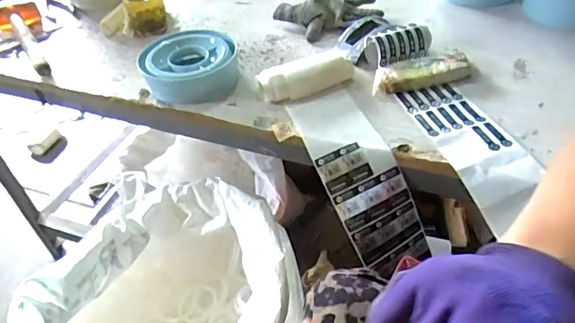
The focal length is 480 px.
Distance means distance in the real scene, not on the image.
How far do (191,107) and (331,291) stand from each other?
14.58 inches

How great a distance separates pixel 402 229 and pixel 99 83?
1.810 feet

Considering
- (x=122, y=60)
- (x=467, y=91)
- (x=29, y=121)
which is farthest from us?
(x=29, y=121)

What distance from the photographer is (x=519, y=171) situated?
57.9 cm

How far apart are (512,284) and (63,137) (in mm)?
1697

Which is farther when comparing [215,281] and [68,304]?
[215,281]

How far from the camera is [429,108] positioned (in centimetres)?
68.6

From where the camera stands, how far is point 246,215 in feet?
2.308

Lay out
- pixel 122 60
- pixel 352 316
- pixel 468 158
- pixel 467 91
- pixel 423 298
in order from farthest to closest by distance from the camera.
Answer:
pixel 122 60, pixel 467 91, pixel 468 158, pixel 352 316, pixel 423 298

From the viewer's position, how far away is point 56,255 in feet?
4.266

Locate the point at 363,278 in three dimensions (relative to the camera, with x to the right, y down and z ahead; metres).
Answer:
(0.085, 0.129, 0.534)

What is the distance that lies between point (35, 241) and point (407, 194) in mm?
1082

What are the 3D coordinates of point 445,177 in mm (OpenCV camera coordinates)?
(205, 20, 612)

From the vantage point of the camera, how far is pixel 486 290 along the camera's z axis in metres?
0.214

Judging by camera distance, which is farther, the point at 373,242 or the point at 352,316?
the point at 373,242

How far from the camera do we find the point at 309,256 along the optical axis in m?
1.284

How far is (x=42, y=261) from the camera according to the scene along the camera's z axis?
129.5 centimetres

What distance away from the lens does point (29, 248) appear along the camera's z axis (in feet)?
4.350

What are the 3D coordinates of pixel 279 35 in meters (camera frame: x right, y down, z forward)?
(-0.013, -0.233, 0.873)

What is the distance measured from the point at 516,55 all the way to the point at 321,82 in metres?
0.329

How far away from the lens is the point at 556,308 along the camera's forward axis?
0.210m

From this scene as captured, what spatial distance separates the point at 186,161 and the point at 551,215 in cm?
100.3

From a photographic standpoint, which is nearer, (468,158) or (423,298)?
(423,298)
